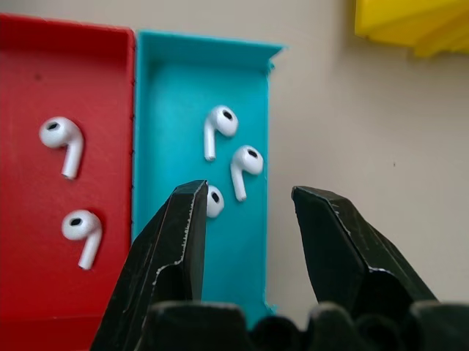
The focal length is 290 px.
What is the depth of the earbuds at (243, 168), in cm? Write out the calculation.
Physical size ≈ 2.5 cm
Edges: (233, 187), (255, 150)
Apparent size = sqrt((255 - 233)^2 + (187 - 150)^2) = 43 px
Depth = focal length * physical size / apparent size = 290 * 2.5 / 43 = 16.9 cm
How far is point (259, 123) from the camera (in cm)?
17.7
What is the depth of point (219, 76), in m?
0.171
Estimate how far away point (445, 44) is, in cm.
17.7
